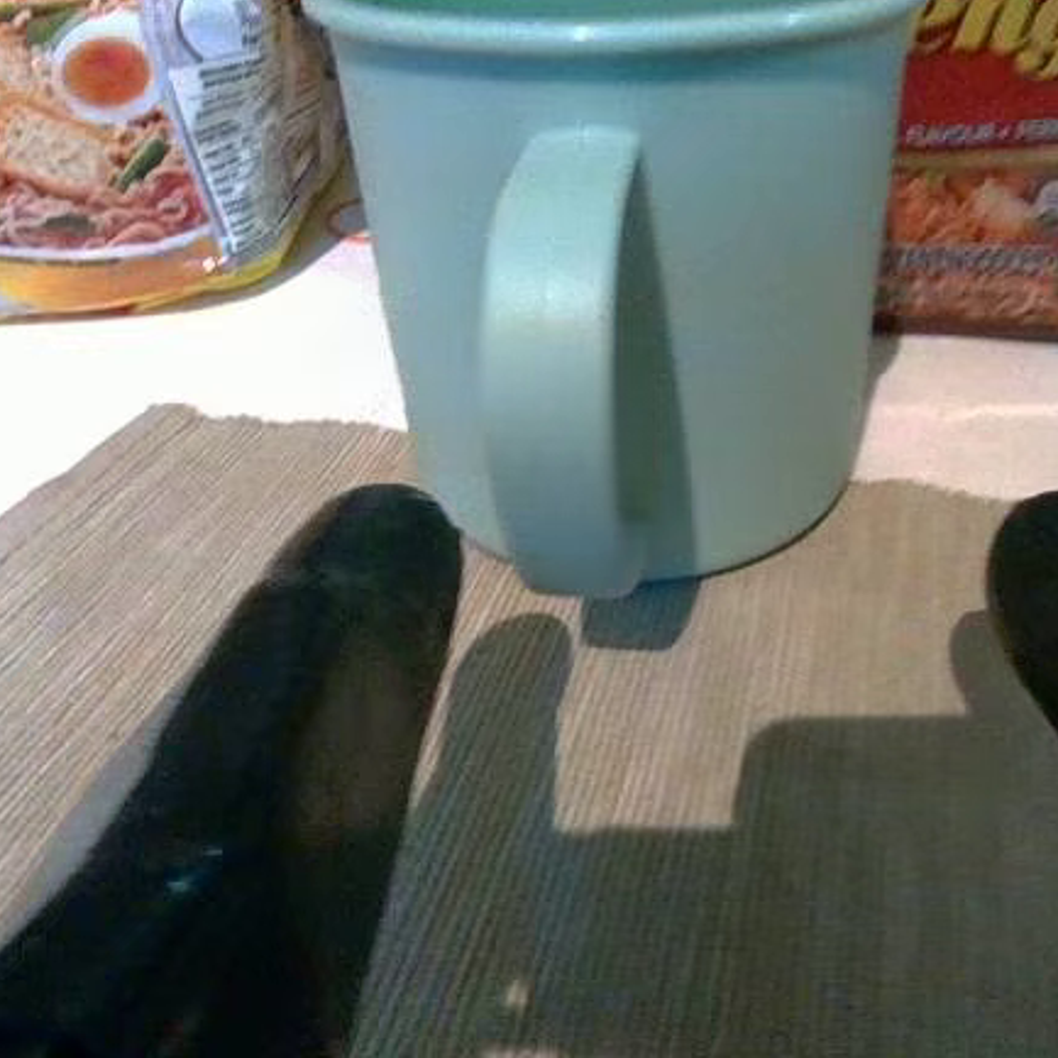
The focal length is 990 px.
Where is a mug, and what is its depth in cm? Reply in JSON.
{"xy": [616, 255], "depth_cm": 9.8}
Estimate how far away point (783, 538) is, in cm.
14.6
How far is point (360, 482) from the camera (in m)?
0.172
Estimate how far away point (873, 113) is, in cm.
11.9
